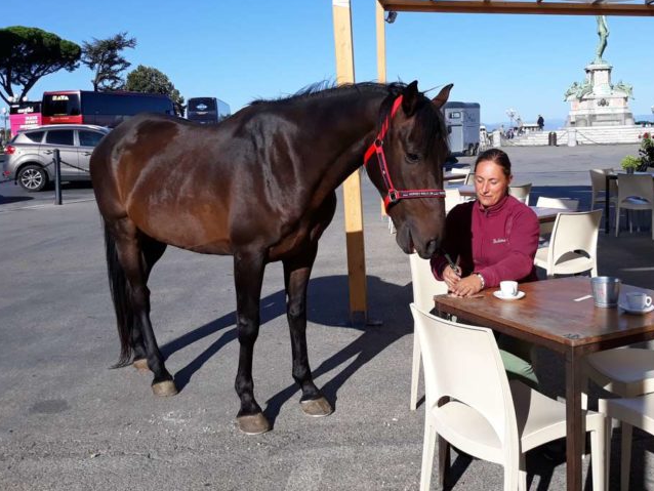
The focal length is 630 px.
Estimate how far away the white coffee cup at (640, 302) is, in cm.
247.3
